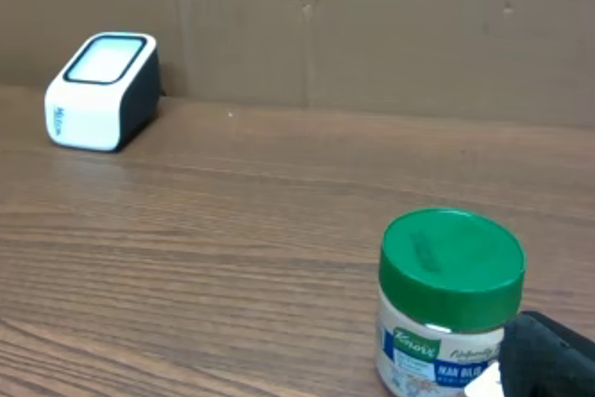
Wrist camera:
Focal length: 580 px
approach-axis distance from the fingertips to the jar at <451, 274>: 5.4 in
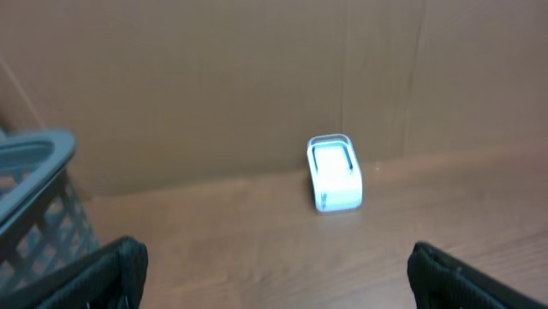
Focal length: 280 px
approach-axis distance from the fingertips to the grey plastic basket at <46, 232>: 4.6 in
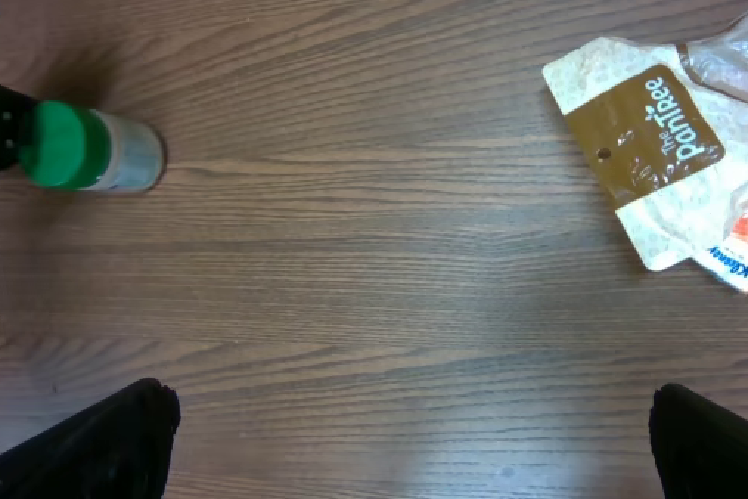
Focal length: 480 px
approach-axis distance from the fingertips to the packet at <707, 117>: 7.8 in
